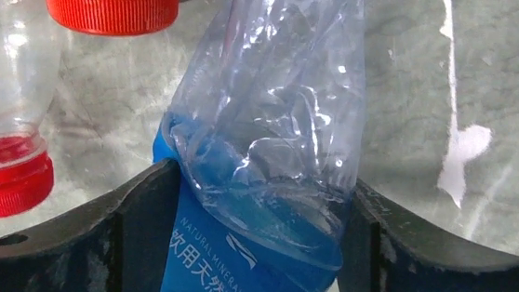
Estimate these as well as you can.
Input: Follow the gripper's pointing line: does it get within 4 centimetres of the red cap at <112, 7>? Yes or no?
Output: no
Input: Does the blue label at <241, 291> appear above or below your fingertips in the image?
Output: below
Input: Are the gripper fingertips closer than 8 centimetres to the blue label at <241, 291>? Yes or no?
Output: yes
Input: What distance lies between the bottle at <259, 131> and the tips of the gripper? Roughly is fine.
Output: 0.03 metres
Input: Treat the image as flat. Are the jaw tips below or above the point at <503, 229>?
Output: above
